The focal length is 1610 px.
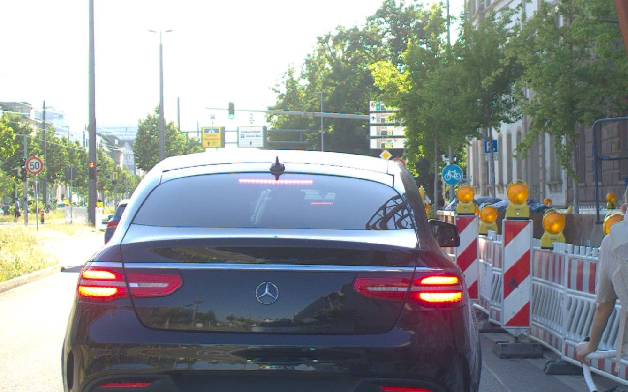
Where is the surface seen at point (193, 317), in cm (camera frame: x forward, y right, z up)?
(706, -53, -53)

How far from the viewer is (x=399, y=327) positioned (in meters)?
6.99

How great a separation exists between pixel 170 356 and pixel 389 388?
3.13 feet

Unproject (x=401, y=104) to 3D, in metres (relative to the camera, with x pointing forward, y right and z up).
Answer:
(60.85, 3.30, 3.44)

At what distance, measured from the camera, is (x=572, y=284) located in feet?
49.2

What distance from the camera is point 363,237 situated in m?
7.25

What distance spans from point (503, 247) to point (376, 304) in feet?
36.5

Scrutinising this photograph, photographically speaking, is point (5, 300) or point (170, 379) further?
point (5, 300)

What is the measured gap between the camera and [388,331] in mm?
7057

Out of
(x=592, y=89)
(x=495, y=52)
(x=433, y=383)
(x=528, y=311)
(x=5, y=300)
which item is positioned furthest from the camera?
(x=495, y=52)

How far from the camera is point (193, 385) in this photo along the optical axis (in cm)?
707

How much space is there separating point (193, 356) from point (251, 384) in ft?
0.92

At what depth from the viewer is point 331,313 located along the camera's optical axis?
7.04 meters

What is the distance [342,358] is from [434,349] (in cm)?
45

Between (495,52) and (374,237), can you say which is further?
(495,52)

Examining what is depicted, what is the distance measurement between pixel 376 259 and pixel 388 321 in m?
0.28

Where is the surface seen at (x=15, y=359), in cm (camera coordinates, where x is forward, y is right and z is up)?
(1454, -269, -147)

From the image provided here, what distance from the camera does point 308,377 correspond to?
6.82m

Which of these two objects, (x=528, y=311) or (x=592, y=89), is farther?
(x=592, y=89)

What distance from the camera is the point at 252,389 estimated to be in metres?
6.95

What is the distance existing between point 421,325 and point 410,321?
6cm

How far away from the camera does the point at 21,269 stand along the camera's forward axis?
2808 centimetres

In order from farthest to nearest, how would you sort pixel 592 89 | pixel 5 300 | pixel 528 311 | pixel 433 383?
pixel 592 89, pixel 5 300, pixel 528 311, pixel 433 383
